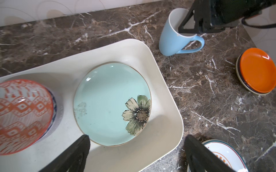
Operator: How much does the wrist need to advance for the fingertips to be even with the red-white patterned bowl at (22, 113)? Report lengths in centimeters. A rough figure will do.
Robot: 8 cm
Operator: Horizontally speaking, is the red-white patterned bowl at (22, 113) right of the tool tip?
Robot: no
